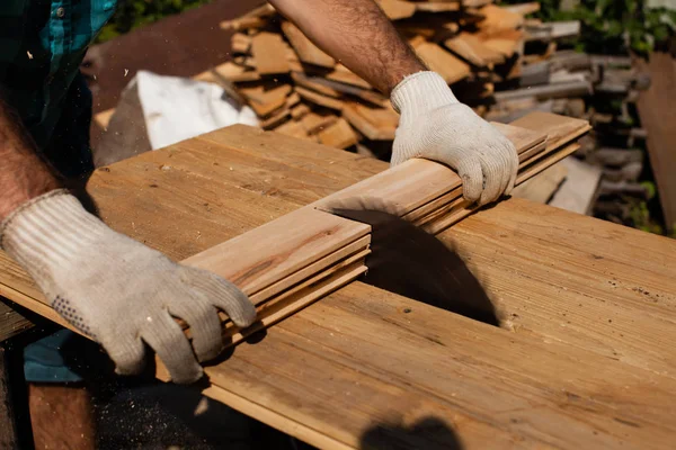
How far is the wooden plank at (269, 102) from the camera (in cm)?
493.4
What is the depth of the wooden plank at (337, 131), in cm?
478.9
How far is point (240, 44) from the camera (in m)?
5.05
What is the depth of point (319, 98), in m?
4.89
